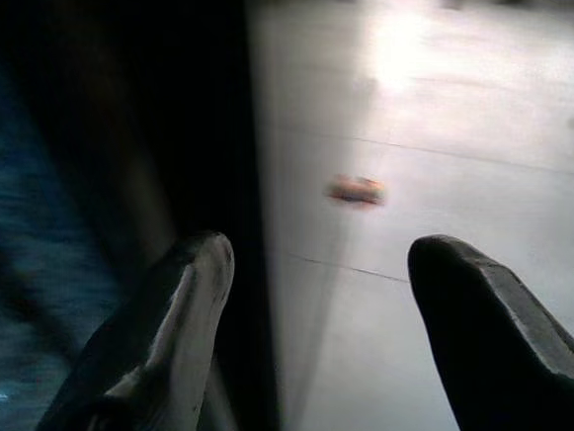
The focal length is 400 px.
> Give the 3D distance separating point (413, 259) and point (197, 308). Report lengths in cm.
I'd say 6 centimeters.
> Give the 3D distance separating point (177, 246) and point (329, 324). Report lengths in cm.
I'd say 83 centimeters.
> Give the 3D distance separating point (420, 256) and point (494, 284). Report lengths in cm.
I'd say 3 centimeters.
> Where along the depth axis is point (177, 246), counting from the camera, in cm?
That's 9 centimeters.
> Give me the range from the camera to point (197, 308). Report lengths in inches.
Approximately 3 inches.
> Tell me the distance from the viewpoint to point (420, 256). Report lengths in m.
Looks like 0.10 meters.
